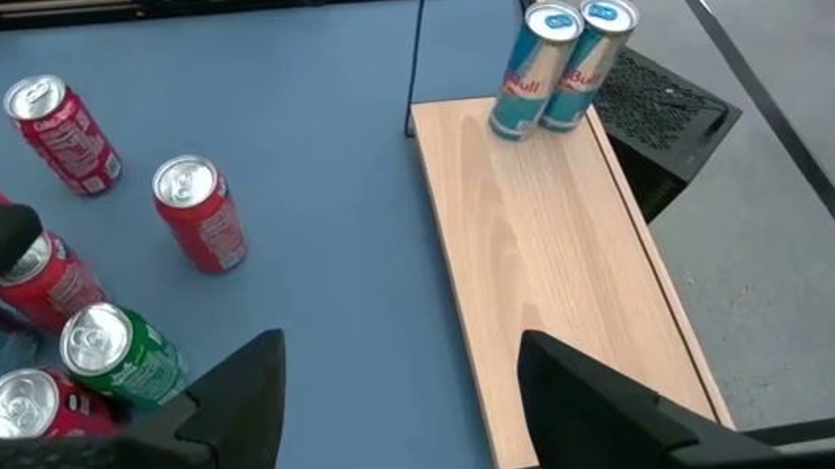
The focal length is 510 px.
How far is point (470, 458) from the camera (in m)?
0.449
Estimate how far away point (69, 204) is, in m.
0.557
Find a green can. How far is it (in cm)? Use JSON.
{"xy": [123, 359], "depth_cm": 35.7}
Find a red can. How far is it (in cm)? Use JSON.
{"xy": [46, 109], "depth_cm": 46.1}
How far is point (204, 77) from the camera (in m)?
0.649
